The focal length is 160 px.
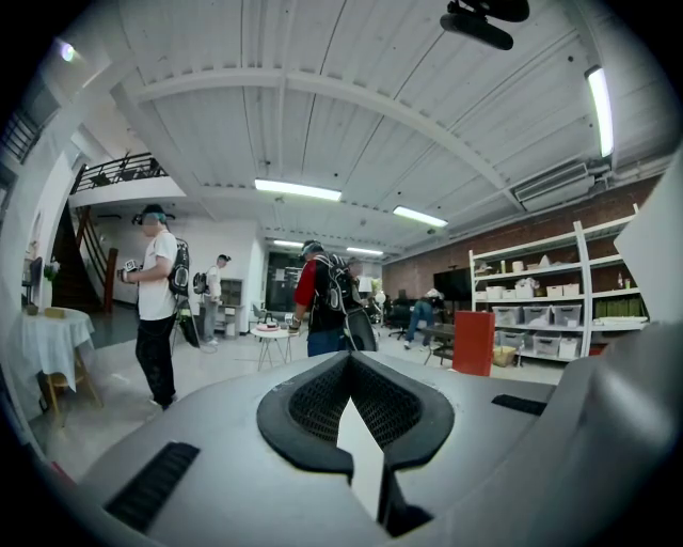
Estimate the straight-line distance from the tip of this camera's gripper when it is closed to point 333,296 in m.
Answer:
1.158

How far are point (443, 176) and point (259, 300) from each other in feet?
16.223

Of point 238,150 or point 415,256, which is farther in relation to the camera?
point 415,256

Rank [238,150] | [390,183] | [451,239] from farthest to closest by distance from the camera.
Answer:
[451,239] → [390,183] → [238,150]

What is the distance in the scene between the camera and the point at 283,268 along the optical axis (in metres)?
5.293

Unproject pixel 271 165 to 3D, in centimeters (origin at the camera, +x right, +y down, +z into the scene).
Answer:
(-109.2, -158.5, 202.5)

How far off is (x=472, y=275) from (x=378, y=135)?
293.4cm

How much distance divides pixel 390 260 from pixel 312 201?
3673mm

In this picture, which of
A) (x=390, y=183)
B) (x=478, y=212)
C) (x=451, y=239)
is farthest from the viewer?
(x=451, y=239)

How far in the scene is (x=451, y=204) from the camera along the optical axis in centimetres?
277.6

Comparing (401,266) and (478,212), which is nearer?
(478,212)

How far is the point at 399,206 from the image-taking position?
2510 mm

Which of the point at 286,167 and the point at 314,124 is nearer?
the point at 314,124

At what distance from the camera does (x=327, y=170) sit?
219.2cm

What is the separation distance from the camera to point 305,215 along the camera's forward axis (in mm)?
3668

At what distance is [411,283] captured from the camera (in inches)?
202.26

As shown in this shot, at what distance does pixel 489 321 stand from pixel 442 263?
4.316 metres

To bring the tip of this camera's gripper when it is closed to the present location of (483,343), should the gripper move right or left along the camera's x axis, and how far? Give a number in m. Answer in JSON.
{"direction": "right", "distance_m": 0.496}

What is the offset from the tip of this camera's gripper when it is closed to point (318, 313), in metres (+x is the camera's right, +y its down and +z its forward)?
(-0.223, 0.289, 1.165)

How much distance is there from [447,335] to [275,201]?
319.1 centimetres

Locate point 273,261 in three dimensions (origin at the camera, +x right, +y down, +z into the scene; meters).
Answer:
(-2.438, -0.351, 5.245)

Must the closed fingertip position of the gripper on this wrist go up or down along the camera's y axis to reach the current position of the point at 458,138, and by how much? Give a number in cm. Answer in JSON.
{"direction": "up", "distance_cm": 165.3}

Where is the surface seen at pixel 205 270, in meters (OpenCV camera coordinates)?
(-3.323, -0.015, 3.141)

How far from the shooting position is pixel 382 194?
2.754m

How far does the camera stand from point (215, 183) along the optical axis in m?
2.235

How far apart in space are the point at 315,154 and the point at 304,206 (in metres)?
1.497

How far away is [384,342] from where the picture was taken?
355.5 centimetres
